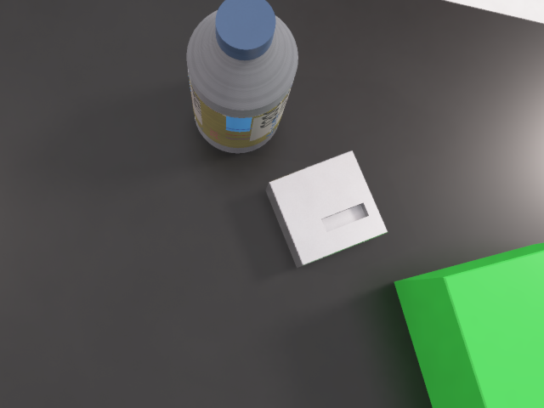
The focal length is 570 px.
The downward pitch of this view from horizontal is 79°.
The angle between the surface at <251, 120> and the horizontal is 90°.
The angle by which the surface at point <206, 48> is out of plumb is 34°.
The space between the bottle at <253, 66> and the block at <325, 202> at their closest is 3 cm.
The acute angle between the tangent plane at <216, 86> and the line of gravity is 34°.
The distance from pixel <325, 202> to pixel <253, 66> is 12 cm.
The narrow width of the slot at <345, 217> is 1 cm.
